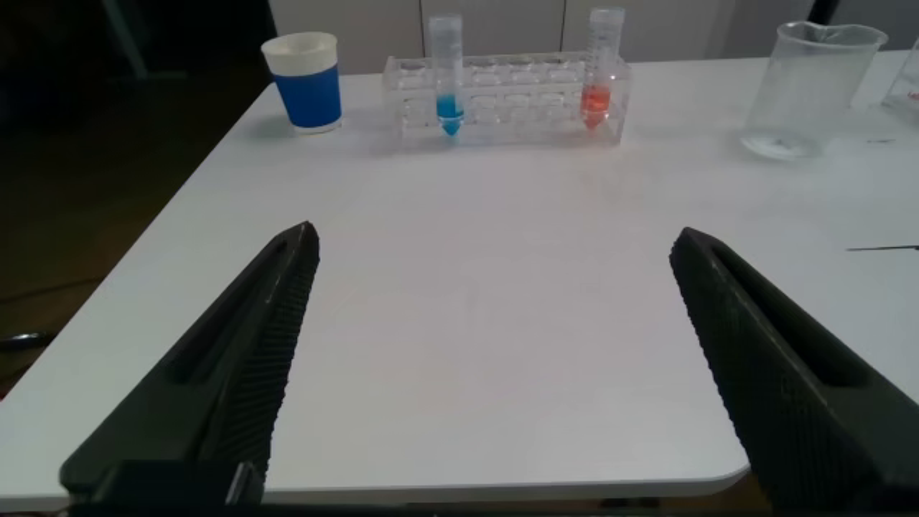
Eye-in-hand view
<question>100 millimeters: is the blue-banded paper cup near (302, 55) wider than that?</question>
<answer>nope</answer>
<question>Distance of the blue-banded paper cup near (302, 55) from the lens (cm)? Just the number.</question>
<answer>46.1</answer>
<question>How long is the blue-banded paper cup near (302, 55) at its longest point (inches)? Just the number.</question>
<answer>4.2</answer>
